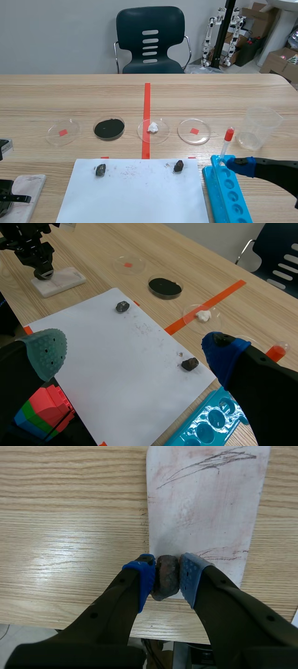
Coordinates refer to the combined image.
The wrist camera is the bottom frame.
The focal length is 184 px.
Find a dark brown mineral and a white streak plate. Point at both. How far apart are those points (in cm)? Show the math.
Dark brown mineral: pixel (166, 581), depth ~ 12.8 cm
White streak plate: pixel (205, 506), depth ~ 9.7 cm
Gap in the image plane ~ 4.7 cm
Depth gap = 12.8 - 9.7 = 3.1 cm
Distance = sqrt(gap in the image plane**2 + depth gap**2) = sqrt(4.7**2 + 3.1**2) = 5.6 cm
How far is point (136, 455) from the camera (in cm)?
10.1
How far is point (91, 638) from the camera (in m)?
0.07
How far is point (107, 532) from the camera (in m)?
0.13
